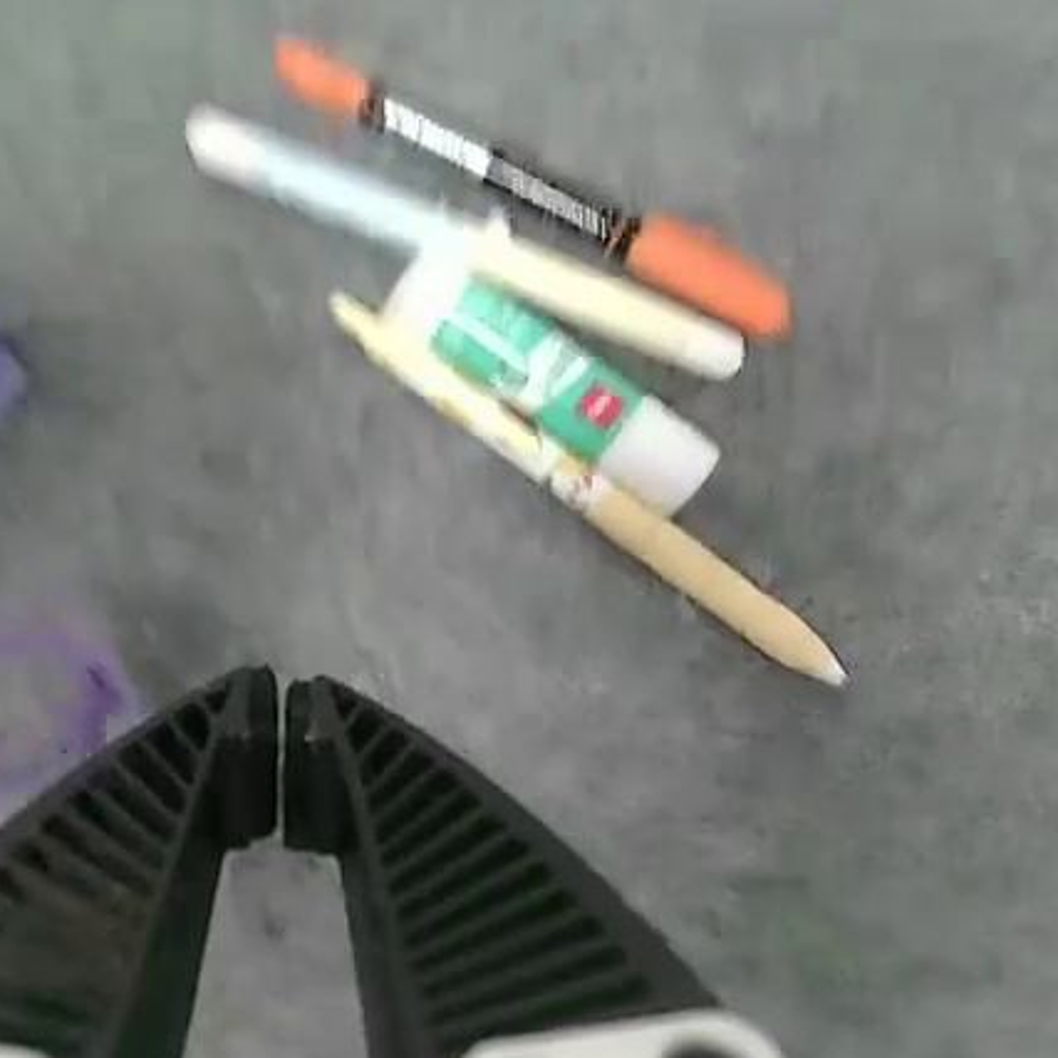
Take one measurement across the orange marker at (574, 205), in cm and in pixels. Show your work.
True size ≈ 14.0 cm
Endpoints: (275, 52), (789, 315)
Apparent size = √((789 − 275)² + (315 − 52)²) = 577 px
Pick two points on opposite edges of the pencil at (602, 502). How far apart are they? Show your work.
True size ≈ 14.4 cm
Endpoints: (330, 302), (843, 680)
Apparent size = √((843 − 330)² + (680 − 302)²) = 637 px
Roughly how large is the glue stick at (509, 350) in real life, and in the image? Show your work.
True size ≈ 8.3 cm
Endpoints: (404, 274), (700, 487)
Apparent size = √((700 − 404)² + (487 − 274)²) = 365 px
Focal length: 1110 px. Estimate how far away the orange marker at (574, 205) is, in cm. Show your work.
Distance from the camera = focal length × true size / apparent size = 1110 × 14.0 / 577 = 26.9 cm
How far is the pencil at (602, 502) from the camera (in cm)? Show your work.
Distance from the camera = focal length × true size / apparent size = 1110 × 14.4 / 637 = 25.1 cm
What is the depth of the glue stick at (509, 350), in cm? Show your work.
Distance from the camera = focal length × true size / apparent size = 1110 × 8.3 / 365 = 25.2 cm
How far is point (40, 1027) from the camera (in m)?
0.08
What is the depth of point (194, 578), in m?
0.25
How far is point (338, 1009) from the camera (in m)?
0.24
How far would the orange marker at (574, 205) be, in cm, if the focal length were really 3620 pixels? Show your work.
Distance from the camera = focal length × true size / apparent size = 3620 × 14.0 / 577 = 87.8 cm
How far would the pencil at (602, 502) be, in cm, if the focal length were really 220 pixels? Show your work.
Distance from the camera = focal length × true size / apparent size = 220 × 14.4 / 637 = 5.0 cm
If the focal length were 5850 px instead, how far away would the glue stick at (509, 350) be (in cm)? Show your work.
Distance from the camera = focal length × true size / apparent size = 5850 × 8.3 / 365 = 133.0 cm
